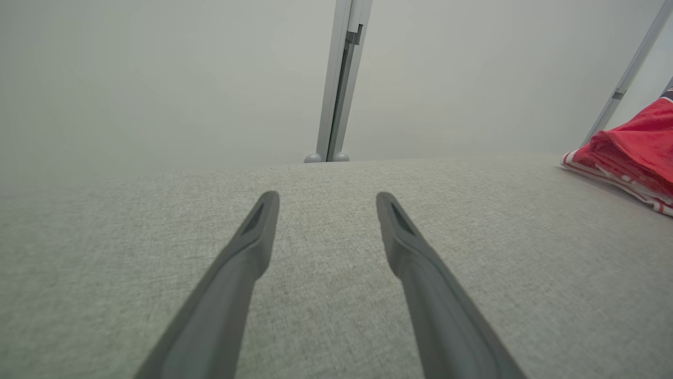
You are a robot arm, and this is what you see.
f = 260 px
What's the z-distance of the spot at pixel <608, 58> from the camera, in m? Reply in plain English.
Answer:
The spot at pixel <608, 58> is at a depth of 0.745 m.
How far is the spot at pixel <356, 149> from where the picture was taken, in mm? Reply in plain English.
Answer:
Looking through the camera, the spot at pixel <356, 149> is about 613 mm away.
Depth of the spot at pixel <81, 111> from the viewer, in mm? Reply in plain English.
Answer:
Relative to the camera, the spot at pixel <81, 111> sits at a depth of 379 mm.
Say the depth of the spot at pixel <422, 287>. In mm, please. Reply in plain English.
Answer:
The distance between the lens and the spot at pixel <422, 287> is 65 mm.
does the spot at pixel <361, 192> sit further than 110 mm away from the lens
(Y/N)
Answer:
Y.
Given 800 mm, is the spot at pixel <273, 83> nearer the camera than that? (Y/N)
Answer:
Y.
